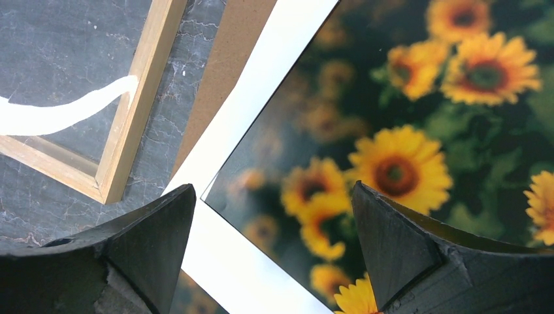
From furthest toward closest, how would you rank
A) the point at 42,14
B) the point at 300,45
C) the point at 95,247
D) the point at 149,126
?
1. the point at 42,14
2. the point at 149,126
3. the point at 300,45
4. the point at 95,247

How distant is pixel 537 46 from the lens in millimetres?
153

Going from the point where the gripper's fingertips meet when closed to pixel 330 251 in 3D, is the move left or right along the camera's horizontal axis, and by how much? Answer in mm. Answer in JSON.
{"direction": "right", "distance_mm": 37}

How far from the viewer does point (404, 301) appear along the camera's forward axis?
88 millimetres

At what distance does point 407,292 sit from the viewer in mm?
86

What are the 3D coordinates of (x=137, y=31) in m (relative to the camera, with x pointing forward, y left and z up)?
(0.212, 0.105, 0.096)

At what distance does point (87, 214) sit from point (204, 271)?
0.360 ft

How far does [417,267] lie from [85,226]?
0.243 meters

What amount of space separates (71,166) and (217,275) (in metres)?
0.144

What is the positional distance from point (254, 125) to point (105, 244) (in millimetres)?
129

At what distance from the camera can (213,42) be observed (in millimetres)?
198

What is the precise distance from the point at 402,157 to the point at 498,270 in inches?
4.90

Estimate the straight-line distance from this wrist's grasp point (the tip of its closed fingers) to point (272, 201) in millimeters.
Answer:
39

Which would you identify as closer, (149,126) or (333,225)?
(333,225)

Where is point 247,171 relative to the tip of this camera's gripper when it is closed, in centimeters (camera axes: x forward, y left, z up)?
(4.2, 1.7, 0.8)

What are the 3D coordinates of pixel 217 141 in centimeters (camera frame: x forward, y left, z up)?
(19.5, 4.0, 1.1)

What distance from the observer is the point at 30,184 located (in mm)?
240

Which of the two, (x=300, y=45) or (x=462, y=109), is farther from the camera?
(x=300, y=45)

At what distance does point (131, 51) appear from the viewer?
0.700ft

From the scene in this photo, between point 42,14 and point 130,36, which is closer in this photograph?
point 130,36

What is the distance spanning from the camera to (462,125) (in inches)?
6.34

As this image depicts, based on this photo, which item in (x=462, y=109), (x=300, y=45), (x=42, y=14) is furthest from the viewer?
(x=42, y=14)

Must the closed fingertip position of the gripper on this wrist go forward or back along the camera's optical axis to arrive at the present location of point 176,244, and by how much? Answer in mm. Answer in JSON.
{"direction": "back", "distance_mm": 30}

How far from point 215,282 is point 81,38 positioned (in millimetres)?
219

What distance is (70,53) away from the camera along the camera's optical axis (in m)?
0.229

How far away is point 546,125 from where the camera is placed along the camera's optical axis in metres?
0.152

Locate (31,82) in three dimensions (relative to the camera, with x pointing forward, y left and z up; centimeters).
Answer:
(23.9, 20.8, 6.5)
